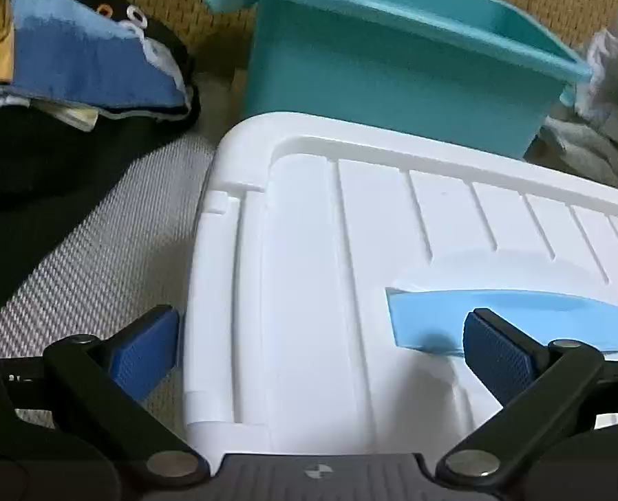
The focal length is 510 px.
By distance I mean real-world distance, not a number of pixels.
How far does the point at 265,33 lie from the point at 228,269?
0.207 m

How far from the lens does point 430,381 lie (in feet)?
0.493

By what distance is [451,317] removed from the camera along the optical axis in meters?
0.169

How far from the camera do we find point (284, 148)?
201 millimetres

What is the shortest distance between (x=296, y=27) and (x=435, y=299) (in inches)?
7.99

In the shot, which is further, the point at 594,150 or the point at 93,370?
the point at 594,150

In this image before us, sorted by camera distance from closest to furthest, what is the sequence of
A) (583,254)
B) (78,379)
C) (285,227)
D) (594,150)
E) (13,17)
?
(78,379)
(285,227)
(583,254)
(13,17)
(594,150)

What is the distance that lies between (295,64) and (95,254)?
0.561ft

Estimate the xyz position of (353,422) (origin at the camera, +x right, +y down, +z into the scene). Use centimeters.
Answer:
(1.2, 4.7, 13.5)

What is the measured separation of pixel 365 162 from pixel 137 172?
20.0 centimetres

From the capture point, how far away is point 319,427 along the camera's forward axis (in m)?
0.132

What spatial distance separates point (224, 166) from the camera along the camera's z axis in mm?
182

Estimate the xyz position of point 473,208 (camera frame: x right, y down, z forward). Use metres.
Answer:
(0.070, -0.017, 0.211)

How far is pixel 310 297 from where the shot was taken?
0.529 ft

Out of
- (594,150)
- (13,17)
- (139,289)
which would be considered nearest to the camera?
(139,289)

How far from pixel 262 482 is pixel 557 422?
0.047 meters

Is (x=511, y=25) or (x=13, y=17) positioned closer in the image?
(x=13, y=17)

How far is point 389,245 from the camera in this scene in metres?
0.184

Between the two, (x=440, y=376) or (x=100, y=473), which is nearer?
(x=100, y=473)

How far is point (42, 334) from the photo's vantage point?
0.225m

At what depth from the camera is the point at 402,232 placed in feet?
0.625

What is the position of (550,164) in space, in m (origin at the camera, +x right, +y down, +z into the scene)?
(0.270, -0.091, 0.525)

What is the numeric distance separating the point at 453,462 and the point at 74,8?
42.4 centimetres
